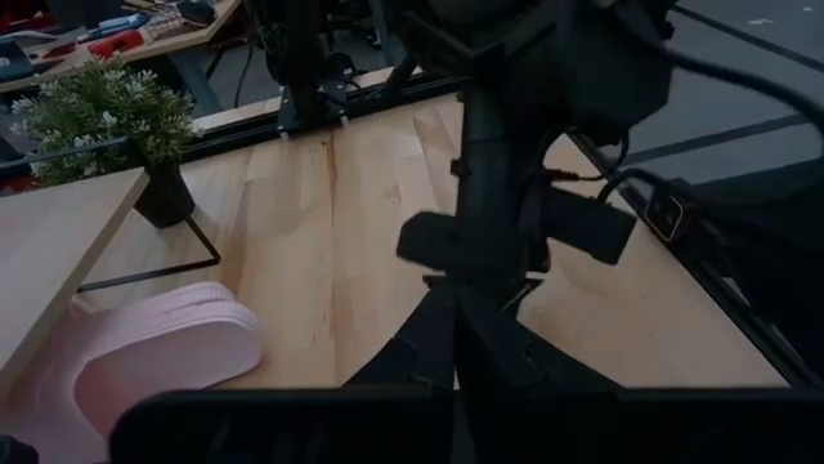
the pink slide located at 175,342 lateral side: Left
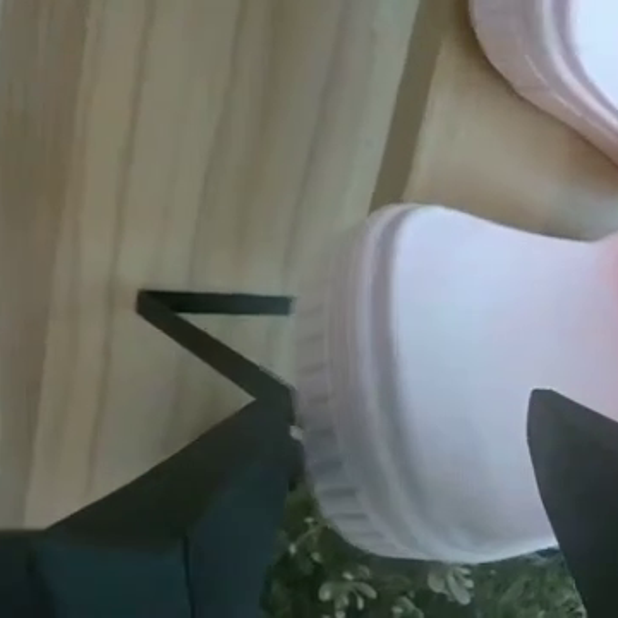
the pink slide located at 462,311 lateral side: Right
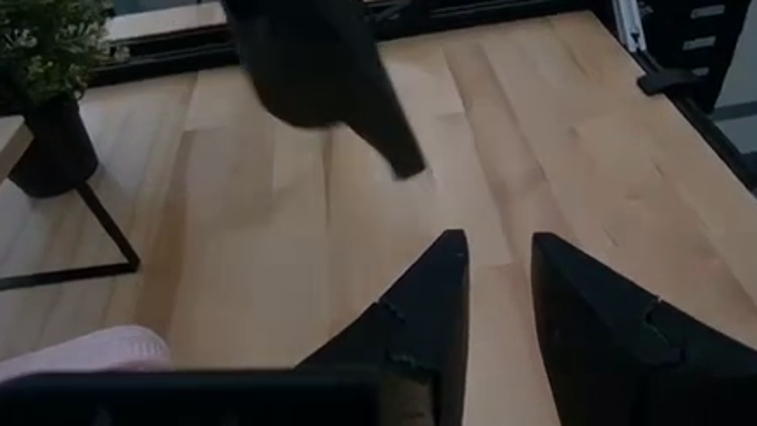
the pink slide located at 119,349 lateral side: Left
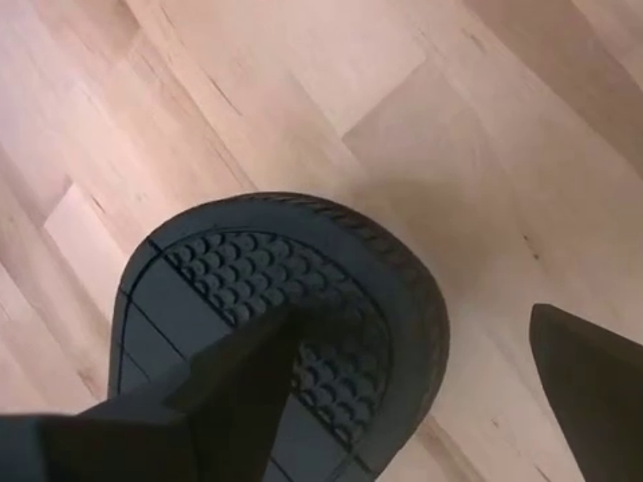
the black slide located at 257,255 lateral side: Left
